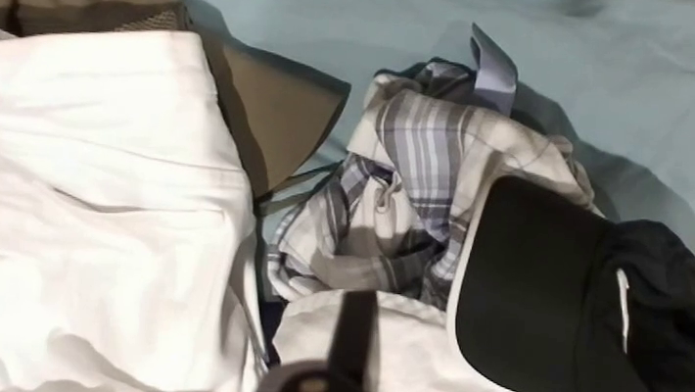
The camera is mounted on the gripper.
Depth ordering question: the plaid cloth at (428, 149) in front of the cap at (532, 295) relative to the camera? Return a boolean.
Answer: false
If you measured straight from the olive hat at (282, 110) to the plaid cloth at (428, 149) with a ruler, what would you get? A rough figure will do. Say it as you would aloud.
Answer: five inches
The surface at (547, 257) and the olive hat at (282, 110): which of them is farther from the lens?
Answer: the olive hat at (282, 110)
Need depth of the surface at (412, 145) from the camera. A rough figure will do. Say it as you would aloud.
Answer: eighteen inches
At what distance from the camera does the surface at (454, 43) appear? A rough figure will do. Say it as you would aloud.
Answer: twenty inches
Depth to the surface at (278, 122), please. A rough figure will do. Say it as you would aloud.
Answer: twenty inches
Judging from the image, how far is the surface at (689, 60) from the cap at (532, 295)? A rough figure will do. Say it as you would aloud.
Answer: nine inches
